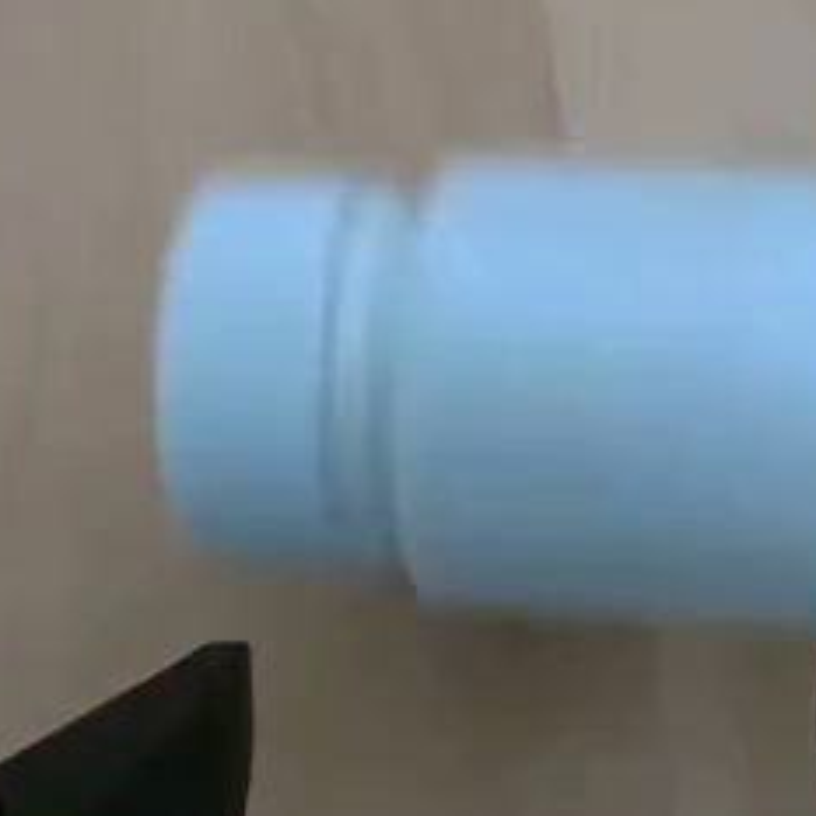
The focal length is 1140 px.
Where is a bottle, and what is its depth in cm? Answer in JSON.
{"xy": [646, 393], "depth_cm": 8.2}
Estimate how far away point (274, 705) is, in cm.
12.8
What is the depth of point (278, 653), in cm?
12.8
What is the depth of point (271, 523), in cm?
9.3
